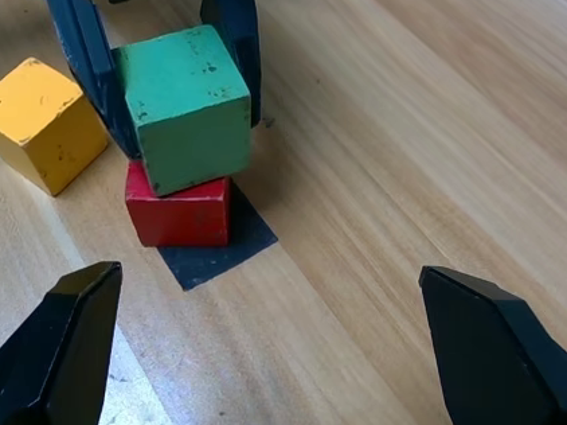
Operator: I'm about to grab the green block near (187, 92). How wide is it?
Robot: approx. 4.1 cm
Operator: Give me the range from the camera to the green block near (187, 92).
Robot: approx. 18.7 cm
